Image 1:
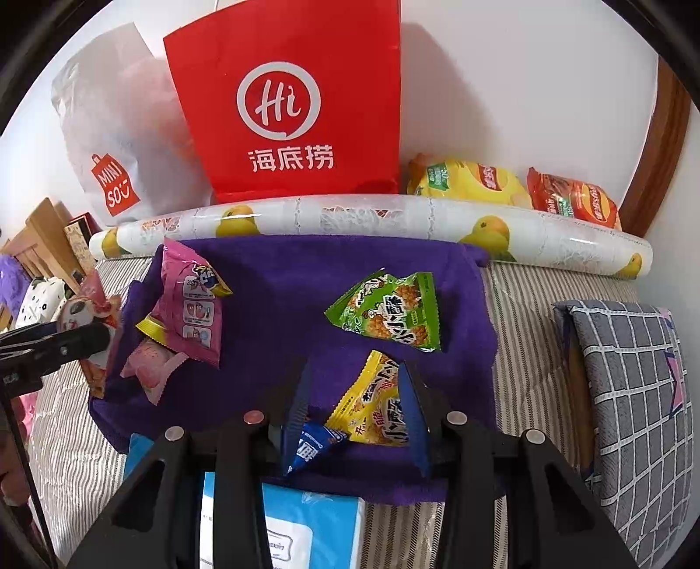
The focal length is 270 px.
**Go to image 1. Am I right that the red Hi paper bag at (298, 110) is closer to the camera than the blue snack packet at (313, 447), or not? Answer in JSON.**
{"value": false}

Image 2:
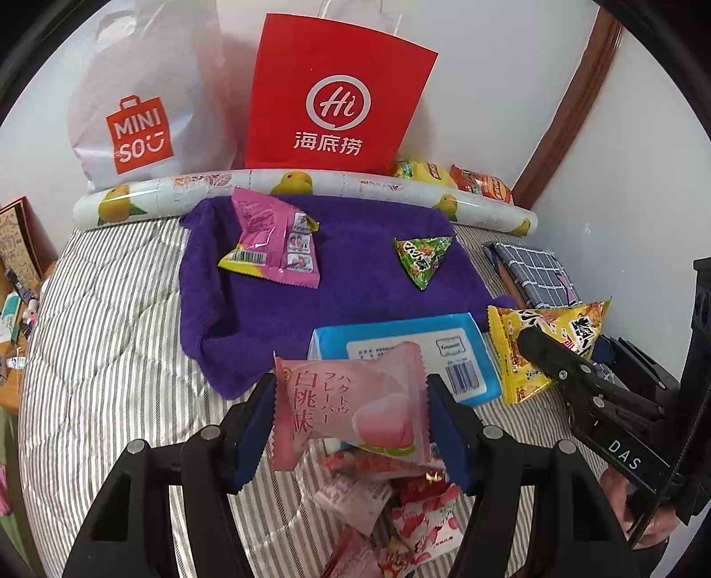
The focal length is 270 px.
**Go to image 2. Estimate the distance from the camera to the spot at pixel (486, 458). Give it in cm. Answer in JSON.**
{"value_cm": 6.1}

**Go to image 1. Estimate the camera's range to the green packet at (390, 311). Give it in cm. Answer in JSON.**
{"value_cm": 18.7}

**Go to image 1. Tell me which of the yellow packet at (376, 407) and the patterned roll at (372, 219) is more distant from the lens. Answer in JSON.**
{"value": "patterned roll"}

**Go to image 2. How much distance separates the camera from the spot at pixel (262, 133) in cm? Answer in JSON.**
{"value_cm": 29.5}

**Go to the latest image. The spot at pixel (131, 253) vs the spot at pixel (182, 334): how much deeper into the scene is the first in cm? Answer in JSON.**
{"value_cm": 6.7}

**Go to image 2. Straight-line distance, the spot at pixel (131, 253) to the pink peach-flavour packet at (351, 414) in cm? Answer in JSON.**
{"value_cm": 32.7}

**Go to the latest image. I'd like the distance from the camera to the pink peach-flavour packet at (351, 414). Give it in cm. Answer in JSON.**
{"value_cm": 10.9}

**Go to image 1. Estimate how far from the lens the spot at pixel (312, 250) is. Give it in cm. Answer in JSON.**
{"value_cm": 24.9}

